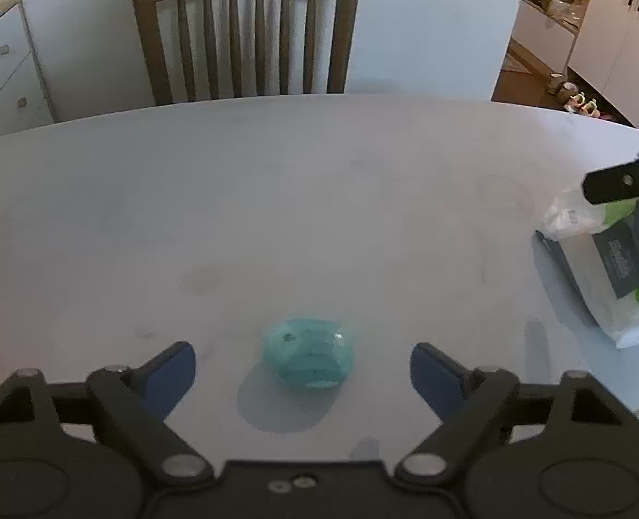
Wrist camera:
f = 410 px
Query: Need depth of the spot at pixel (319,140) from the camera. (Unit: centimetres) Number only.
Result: 26.4
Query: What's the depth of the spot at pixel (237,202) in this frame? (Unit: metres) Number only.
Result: 0.227
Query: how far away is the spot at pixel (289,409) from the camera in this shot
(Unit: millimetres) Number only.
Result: 160
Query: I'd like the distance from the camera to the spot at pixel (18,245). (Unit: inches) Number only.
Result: 7.9
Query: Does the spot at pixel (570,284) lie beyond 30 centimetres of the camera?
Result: no
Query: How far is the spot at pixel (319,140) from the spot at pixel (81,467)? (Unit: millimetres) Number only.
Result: 243
